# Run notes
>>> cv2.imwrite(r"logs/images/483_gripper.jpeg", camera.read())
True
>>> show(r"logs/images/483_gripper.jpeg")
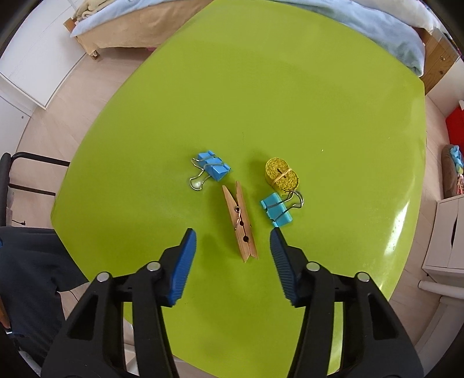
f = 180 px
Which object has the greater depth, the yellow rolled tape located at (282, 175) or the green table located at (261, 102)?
green table
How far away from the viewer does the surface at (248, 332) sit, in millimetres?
119
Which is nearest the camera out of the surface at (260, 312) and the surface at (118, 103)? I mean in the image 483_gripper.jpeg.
surface at (260, 312)
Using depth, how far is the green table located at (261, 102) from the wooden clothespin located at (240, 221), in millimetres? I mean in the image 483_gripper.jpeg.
115
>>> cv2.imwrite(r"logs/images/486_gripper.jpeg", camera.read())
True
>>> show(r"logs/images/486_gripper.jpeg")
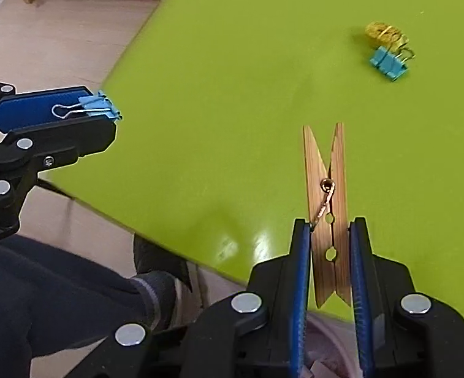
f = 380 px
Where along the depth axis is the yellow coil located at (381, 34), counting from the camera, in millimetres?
254
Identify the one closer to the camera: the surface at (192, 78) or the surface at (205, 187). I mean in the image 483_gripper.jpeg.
surface at (205, 187)
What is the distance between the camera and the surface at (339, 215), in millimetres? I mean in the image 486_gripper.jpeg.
116
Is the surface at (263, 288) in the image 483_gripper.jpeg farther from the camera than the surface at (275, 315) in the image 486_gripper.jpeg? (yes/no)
Yes.
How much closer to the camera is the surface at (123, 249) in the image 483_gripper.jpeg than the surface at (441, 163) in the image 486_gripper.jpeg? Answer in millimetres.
74
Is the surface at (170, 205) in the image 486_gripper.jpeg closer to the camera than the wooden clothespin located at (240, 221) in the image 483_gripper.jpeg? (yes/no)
No.
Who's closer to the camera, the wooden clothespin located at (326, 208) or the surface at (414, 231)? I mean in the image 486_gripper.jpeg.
wooden clothespin located at (326, 208)
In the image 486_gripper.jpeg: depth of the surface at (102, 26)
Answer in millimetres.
1099
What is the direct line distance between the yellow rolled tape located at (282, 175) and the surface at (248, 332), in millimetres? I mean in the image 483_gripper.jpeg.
139
